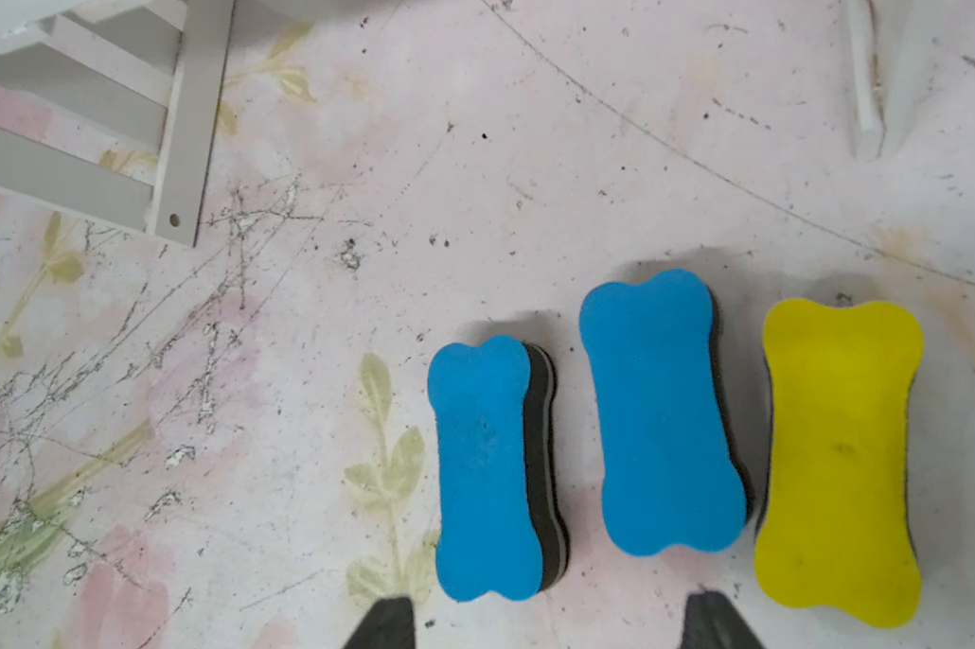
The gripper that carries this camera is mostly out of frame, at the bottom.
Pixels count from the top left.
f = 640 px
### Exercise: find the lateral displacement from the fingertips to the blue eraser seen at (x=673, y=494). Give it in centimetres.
Around 3.4 cm to the right.

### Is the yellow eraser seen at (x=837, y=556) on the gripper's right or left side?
right

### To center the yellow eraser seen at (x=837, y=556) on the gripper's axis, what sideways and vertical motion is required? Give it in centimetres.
The sideways and vertical offset from the gripper's axis to the yellow eraser seen at (x=837, y=556) is 6.9 cm to the right and 3.7 cm down.

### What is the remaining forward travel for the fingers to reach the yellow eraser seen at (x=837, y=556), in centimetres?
The yellow eraser seen at (x=837, y=556): 4.4 cm.

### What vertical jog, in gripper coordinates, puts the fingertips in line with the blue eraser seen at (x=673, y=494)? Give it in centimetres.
The up/down move of the end effector in its own frame that lines it up with the blue eraser seen at (x=673, y=494) is 3.8 cm down.

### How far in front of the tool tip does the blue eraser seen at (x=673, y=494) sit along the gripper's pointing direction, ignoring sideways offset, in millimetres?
The blue eraser seen at (x=673, y=494) is 64 mm ahead.

